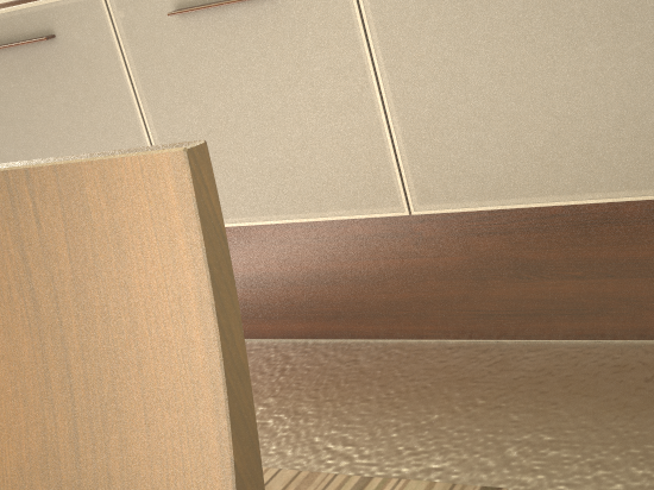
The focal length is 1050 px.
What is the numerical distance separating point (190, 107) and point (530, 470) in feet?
3.42

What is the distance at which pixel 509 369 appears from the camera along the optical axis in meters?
2.41

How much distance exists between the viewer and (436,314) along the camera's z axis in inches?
103

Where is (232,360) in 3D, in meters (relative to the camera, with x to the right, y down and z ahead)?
(-0.05, 0.06, 0.53)

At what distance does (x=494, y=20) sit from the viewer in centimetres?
187

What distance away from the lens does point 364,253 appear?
2662 millimetres

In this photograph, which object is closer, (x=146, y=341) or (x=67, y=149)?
(x=146, y=341)

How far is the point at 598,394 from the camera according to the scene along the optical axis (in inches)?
86.6

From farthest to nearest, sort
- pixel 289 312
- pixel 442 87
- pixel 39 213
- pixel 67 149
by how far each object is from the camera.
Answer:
pixel 289 312 → pixel 67 149 → pixel 442 87 → pixel 39 213

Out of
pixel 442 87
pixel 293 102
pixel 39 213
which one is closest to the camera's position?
pixel 39 213

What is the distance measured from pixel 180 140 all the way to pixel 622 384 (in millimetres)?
1096

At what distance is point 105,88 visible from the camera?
2406 millimetres

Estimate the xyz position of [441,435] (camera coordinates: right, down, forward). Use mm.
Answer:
(242, 401, 2219)

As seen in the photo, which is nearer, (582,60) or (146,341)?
(146,341)

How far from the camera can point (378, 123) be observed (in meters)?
2.08

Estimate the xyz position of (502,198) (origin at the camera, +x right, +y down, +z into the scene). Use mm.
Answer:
(336, -90, 2003)

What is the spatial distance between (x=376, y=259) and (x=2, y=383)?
2.06 metres

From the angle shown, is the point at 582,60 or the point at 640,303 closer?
the point at 582,60

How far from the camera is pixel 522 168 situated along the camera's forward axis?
195 cm

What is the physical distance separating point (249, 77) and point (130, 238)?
169 centimetres

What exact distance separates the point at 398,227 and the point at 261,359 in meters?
0.56

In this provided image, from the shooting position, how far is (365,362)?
8.71 feet

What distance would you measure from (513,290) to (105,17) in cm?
112
